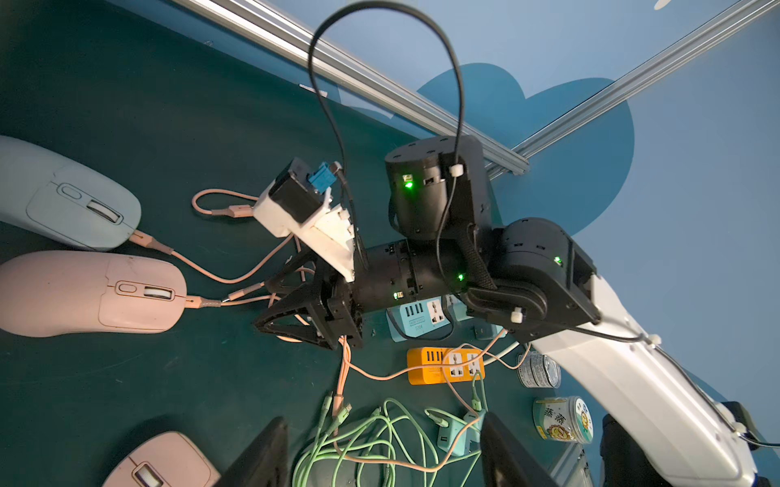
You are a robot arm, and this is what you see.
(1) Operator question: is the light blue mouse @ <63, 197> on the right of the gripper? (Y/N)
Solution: N.
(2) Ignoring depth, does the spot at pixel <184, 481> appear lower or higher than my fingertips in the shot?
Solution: Lower.
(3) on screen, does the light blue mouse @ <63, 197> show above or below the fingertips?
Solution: Above.
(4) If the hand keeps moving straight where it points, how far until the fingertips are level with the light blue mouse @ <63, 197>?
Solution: 5.5 in.
